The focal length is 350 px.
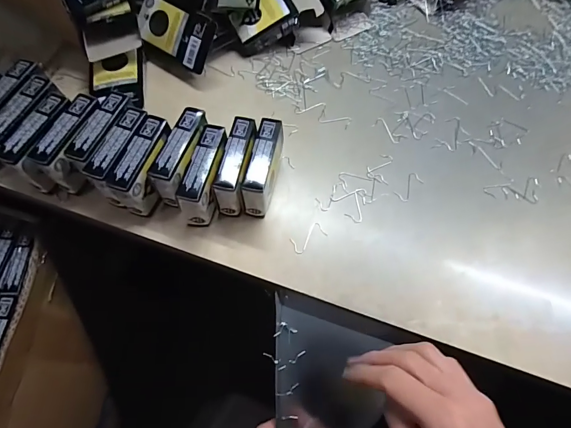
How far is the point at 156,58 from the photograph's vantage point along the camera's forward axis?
396 mm

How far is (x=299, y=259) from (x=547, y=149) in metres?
0.307

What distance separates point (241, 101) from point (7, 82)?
0.684 feet

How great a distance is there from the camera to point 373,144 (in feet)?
1.234

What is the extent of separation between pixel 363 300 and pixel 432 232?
0.331 feet

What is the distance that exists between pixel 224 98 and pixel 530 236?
342 millimetres

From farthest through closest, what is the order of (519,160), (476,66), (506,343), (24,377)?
(476,66) > (519,160) > (24,377) > (506,343)

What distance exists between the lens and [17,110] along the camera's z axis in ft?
0.964

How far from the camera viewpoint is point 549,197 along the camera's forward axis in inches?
14.37

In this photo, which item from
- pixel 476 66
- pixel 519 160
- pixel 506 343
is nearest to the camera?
pixel 506 343

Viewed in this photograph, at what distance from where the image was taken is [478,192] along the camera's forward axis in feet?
1.193

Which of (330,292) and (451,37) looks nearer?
(330,292)

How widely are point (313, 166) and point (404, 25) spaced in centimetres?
24.9

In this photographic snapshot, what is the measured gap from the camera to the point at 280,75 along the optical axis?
1.328 feet

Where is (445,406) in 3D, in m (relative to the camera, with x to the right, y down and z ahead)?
(0.092, 0.110, 0.202)

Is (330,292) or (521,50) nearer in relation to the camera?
(330,292)

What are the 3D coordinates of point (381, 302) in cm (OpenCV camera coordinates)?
(8.3, 7.7, 30.6)

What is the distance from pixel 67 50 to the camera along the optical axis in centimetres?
38.8

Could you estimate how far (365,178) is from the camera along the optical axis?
358 mm

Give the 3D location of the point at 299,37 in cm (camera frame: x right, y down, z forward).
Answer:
(1.6, -21.3, 42.6)

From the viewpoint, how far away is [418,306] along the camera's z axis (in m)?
0.308

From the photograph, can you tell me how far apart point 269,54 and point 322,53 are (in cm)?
6.4
